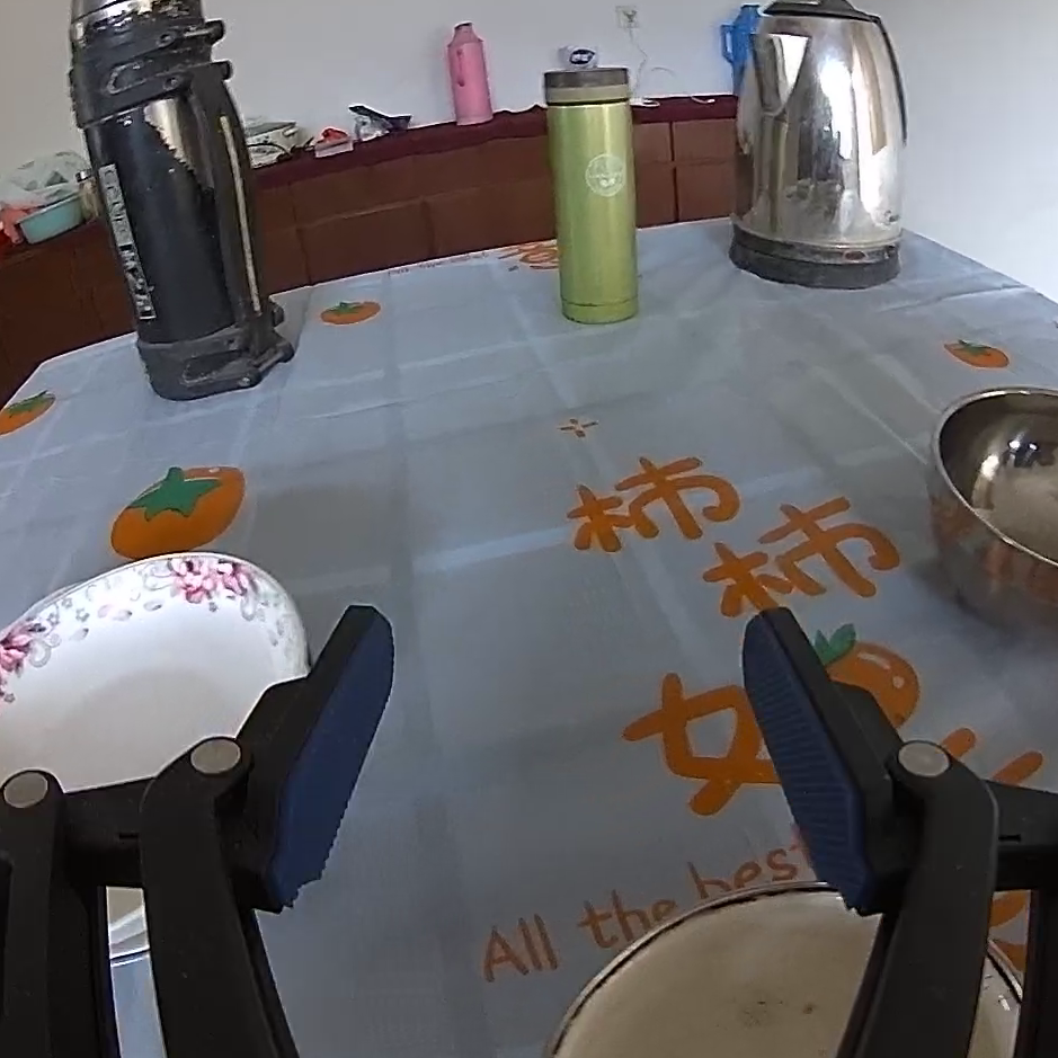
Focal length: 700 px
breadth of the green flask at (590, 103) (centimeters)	5.6
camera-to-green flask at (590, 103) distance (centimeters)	42.9
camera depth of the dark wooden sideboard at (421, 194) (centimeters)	204.8
